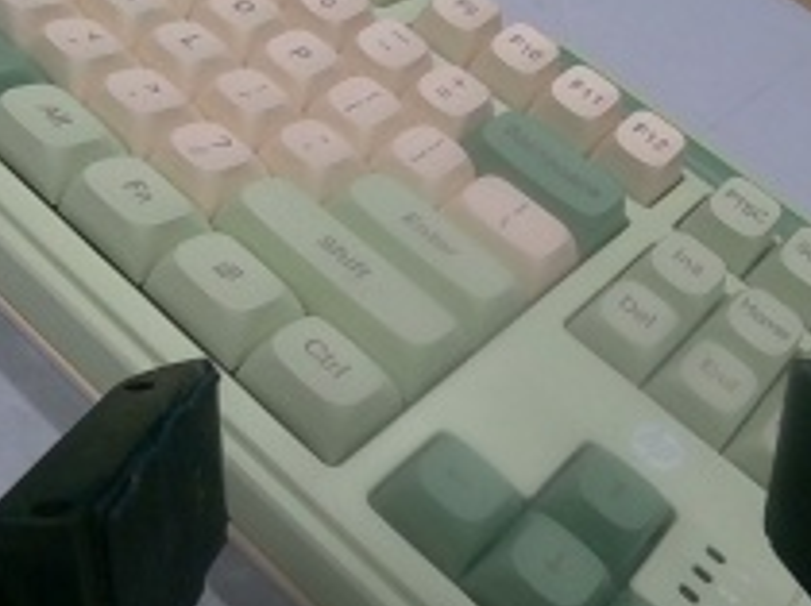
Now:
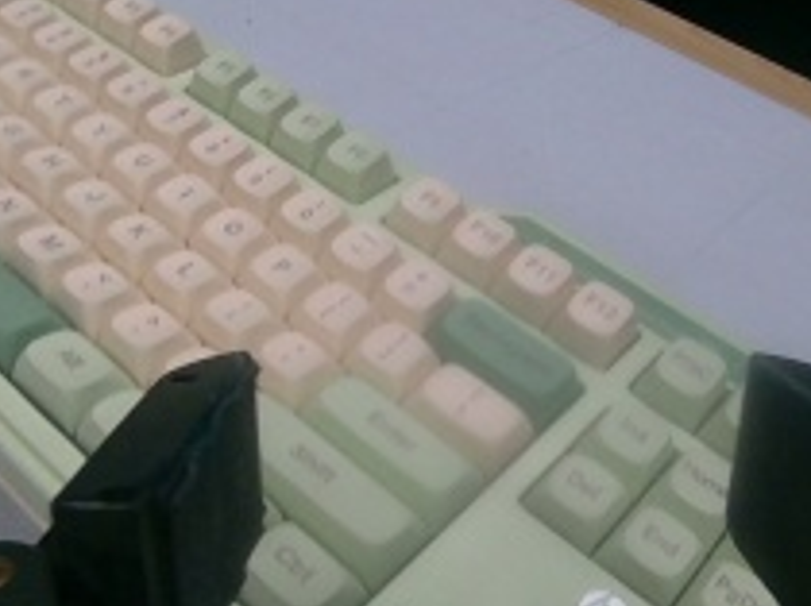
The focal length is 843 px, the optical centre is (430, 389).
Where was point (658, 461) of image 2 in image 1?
[712, 296]
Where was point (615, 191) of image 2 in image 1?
[632, 55]
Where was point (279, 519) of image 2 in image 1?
[302, 315]
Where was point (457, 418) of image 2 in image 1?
[500, 230]
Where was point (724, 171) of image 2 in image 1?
[738, 53]
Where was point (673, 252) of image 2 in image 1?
[691, 123]
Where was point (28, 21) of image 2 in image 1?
out of view
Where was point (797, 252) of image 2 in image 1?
out of view
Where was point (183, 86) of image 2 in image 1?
out of view
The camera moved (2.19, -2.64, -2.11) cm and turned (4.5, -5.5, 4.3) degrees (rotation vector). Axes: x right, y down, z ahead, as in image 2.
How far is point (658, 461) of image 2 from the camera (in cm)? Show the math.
Same point in image 1: (712, 296)
Lens distortion: small
Corrected for the turn = (712, 296) rotated by (-4.5, 5.5, -4.3) degrees = (797, 336)
Shift in x = 797 - 658 = 139 px
Pixels from centre = 797 - 430 = 367 px
Depth = (focal length * move right - pixels from centre * move ahead) / shift = (843 * 2.19 - 367 * (-2.11)) / 139 = (1846.17 - (-774.37)) / 139 = 2620.54 / 139 = 18.9 cm
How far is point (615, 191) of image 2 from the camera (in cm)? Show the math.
Same point in image 1: (632, 55)
Lens distortion: small
Corrected for the turn = (632, 55) rotated by (-4.5, 5.5, -4.3) degrees = (689, 105)
Shift in y = 105 - 191 = -86 px
Pixels from centre = 105 - 389 = -284 px
Depth = (focal length * move down - pixels from centre * move ahead) / shift = (843 * (-2.64) - (-284) * (-2.11)) / (-86) = (-2225.52 - 599.24) / (-86) = -2824.76 / (-86) = 32.8 cm
